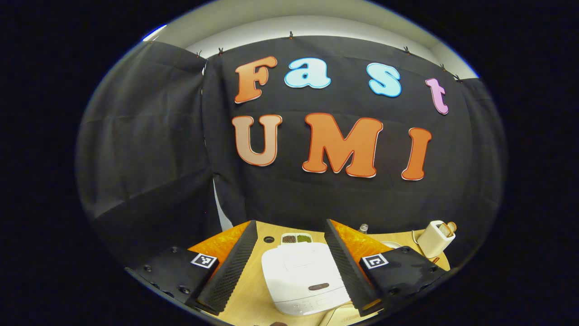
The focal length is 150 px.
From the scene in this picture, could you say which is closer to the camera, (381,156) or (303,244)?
(303,244)

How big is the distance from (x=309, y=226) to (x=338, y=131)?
0.617 m

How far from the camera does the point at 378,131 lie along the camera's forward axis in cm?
54.0

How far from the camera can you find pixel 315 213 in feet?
2.420

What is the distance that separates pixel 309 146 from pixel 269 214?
539 millimetres

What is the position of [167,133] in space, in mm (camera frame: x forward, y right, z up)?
(523, -618, 178)

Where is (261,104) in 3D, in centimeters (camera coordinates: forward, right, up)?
(67.2, -14.2, 34.8)

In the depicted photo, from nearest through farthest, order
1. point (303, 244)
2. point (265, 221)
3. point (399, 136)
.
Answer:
1. point (303, 244)
2. point (399, 136)
3. point (265, 221)

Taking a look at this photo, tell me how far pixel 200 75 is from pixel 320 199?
3.952 feet

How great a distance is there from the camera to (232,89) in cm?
69.7

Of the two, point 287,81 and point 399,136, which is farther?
point 287,81

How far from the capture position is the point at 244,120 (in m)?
0.726

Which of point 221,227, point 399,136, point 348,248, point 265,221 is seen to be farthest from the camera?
point 221,227

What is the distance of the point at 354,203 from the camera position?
0.656m

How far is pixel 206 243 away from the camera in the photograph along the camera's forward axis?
87 mm

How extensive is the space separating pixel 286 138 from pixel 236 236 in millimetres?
608

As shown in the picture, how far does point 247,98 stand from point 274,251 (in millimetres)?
801

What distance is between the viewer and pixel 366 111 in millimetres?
540

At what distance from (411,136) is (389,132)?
13.4cm

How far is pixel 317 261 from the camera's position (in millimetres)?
351

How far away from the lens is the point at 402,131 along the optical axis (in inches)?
19.99

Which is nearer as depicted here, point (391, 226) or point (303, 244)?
point (303, 244)

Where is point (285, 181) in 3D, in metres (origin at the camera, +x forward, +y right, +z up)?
(0.741, -0.022, -0.100)
